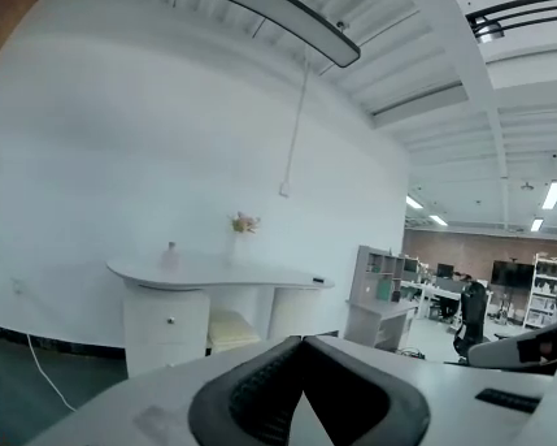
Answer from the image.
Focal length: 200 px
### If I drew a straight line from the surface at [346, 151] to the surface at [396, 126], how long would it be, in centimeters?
distance from the surface at [346, 151] to the surface at [396, 126] is roughly 98.4 cm

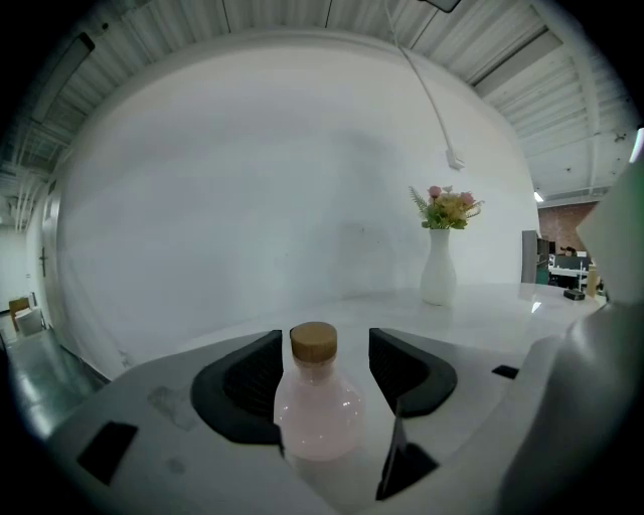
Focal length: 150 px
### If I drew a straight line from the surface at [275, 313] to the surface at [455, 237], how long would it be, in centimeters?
distance from the surface at [275, 313] to the surface at [455, 237] is roughly 74.7 cm

